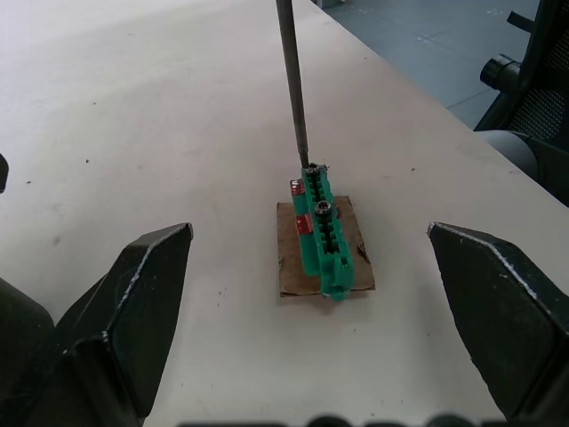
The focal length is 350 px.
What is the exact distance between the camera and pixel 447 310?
0.321 ft

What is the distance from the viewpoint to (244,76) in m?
0.193

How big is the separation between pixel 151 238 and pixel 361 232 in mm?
68

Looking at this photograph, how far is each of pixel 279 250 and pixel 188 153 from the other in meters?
0.068

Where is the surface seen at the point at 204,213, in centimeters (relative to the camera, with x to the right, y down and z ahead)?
(-2.8, 0.1, 13.3)

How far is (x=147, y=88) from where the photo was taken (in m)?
0.196

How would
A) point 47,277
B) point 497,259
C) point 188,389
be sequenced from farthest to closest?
point 47,277, point 188,389, point 497,259

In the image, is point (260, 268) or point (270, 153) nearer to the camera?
point (260, 268)

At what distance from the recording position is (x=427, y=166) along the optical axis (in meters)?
0.134

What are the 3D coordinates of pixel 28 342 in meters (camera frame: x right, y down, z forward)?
(-0.068, 0.036, 0.095)

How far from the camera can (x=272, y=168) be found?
14.4cm

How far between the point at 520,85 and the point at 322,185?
1.465 ft

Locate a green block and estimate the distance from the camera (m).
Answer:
[324,233], 0.099 m

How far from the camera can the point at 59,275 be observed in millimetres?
122

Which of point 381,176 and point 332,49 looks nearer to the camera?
point 381,176

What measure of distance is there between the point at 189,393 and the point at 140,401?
0.101 ft

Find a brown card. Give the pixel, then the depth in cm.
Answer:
(299, 277), 10.8 cm

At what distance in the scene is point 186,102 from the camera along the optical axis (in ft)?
0.599

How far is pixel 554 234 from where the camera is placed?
0.109m
